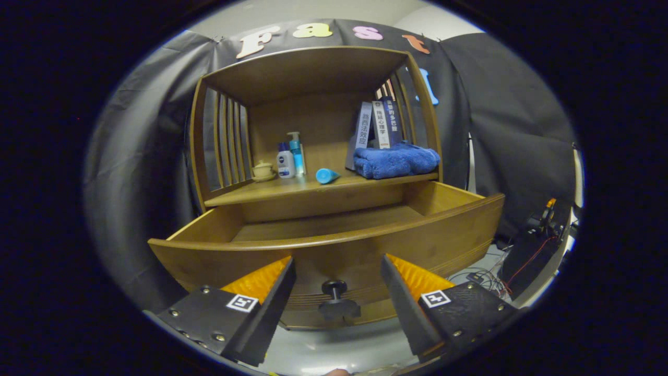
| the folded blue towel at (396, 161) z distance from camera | 30.2 cm |
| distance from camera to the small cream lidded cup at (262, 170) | 54.3 cm |
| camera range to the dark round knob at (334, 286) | 14.2 cm |
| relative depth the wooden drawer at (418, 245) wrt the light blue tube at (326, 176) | -18.2 cm |
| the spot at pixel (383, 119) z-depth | 47.3 cm |
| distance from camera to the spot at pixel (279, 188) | 36.3 cm |
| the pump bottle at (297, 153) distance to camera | 57.0 cm |
